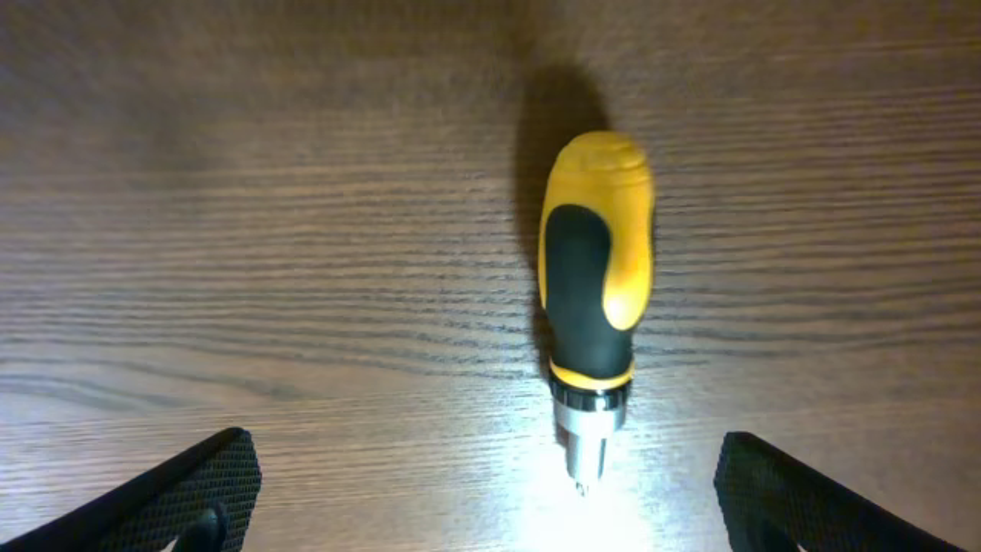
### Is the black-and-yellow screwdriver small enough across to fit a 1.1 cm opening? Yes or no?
No.

